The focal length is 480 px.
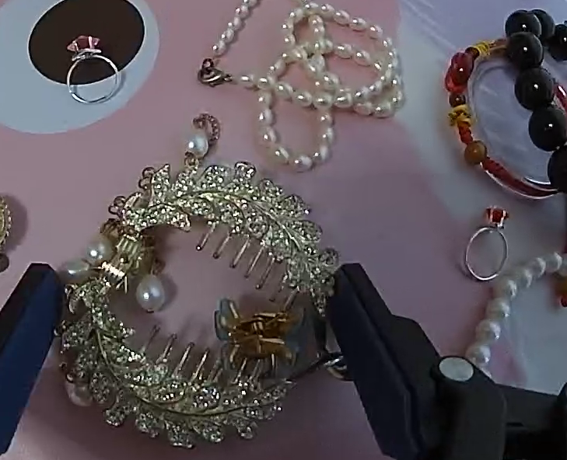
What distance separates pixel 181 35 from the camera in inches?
5.83

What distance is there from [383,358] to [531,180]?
0.096 metres

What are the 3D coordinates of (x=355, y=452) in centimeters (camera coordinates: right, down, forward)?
(2.2, 6.1, 12.1)

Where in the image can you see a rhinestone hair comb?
(194, 406)

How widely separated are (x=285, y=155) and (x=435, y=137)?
53mm

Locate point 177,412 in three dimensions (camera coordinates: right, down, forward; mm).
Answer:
(-24, 46, 111)

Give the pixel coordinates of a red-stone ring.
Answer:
(485,246)

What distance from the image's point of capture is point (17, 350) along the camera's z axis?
0.270 ft

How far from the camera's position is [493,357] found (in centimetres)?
13.5

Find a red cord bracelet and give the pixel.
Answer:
[472,106]

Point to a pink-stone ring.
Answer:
(95, 75)

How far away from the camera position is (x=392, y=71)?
0.492 ft

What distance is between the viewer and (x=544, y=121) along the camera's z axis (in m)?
0.140

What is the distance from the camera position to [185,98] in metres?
0.142

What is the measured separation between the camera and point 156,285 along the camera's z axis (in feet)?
0.398

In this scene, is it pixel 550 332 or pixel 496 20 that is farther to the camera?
pixel 496 20

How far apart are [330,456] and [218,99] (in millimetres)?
110

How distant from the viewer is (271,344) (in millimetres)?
117

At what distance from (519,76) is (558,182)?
39mm

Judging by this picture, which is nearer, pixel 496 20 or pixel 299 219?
pixel 299 219

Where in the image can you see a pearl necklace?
[309, 83]

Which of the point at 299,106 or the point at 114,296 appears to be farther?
the point at 299,106
